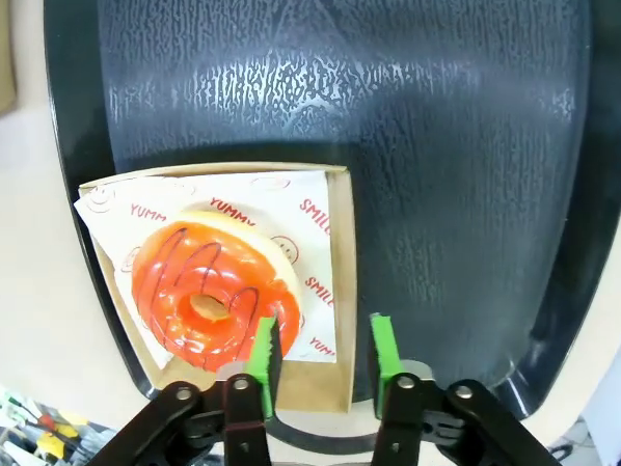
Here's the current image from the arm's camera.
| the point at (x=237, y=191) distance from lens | 16.5 centimeters. |
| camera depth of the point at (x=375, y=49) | 15.0 centimeters. |
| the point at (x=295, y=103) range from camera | 16.5 centimeters. |
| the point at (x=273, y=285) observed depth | 16.9 centimeters. |
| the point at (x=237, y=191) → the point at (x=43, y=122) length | 14.6 centimeters. |
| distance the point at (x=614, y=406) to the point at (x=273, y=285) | 179.0 centimeters. |
